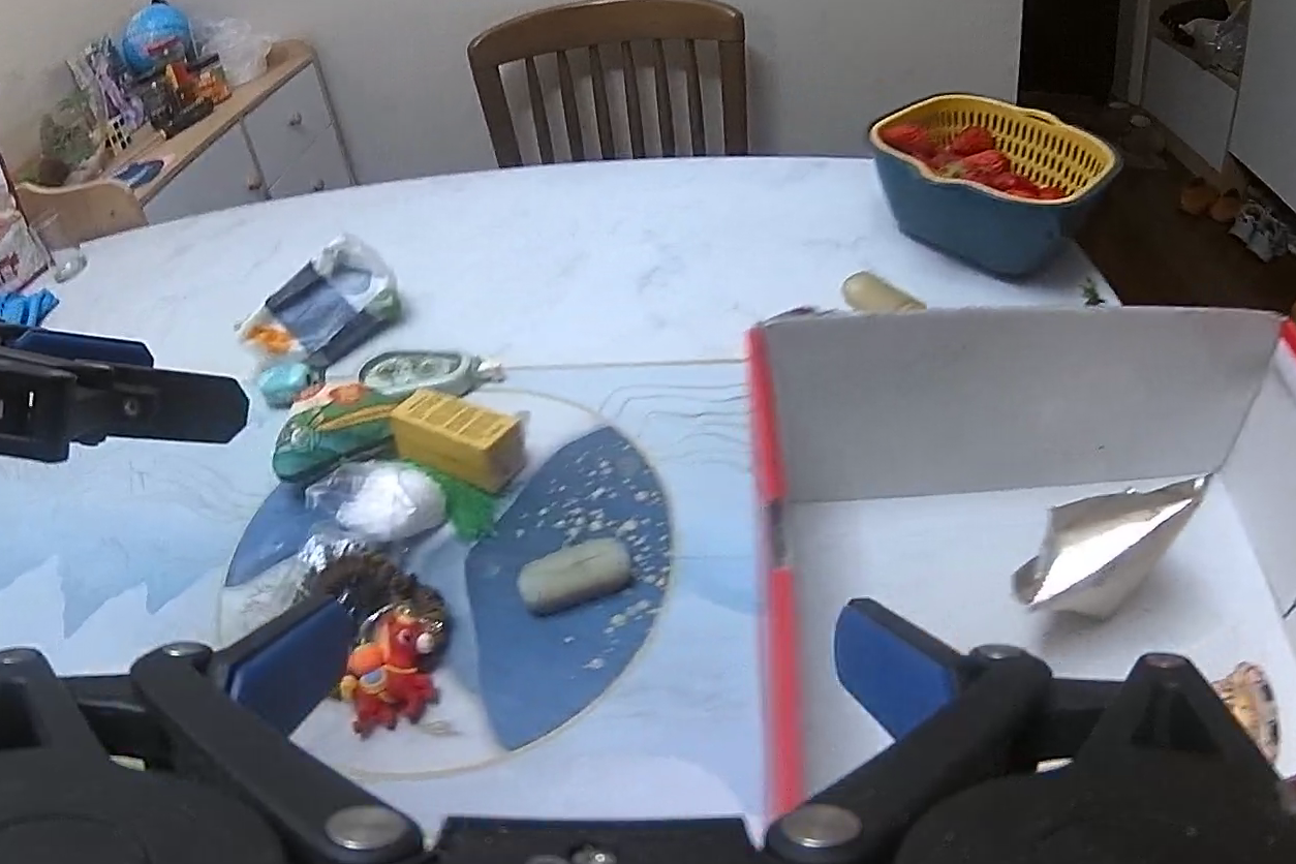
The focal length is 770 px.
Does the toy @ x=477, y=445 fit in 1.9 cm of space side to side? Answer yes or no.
No
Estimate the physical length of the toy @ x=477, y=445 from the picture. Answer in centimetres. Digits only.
7.9
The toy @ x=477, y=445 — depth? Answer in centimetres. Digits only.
39.0
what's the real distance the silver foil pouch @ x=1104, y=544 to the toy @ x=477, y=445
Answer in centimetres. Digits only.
29.9
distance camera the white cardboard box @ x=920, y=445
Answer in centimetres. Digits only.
34.0
